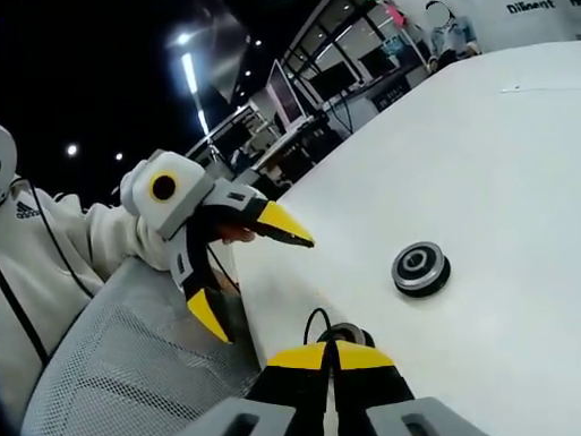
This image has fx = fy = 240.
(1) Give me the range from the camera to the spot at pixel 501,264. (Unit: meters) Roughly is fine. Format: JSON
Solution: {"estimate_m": 0.11}
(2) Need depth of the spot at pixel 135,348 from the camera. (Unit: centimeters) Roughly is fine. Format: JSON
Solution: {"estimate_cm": 18}
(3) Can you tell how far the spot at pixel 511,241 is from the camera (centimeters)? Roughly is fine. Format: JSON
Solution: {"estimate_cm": 11}
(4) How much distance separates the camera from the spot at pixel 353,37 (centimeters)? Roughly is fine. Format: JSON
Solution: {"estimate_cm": 311}
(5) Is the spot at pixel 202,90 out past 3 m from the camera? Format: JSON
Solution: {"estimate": true}
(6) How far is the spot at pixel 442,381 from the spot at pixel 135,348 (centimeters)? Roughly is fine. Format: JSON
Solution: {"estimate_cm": 27}
